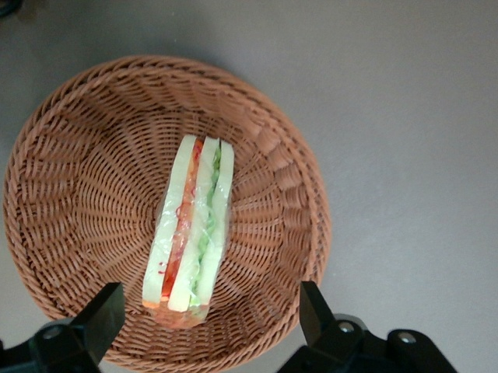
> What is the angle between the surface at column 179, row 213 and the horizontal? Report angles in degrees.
49 deg
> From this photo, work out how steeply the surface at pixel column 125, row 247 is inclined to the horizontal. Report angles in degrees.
5 deg
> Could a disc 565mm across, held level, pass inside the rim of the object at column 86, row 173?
no
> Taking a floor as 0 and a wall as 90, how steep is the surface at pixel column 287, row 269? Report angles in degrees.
66 deg
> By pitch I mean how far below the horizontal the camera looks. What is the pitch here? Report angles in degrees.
79 deg
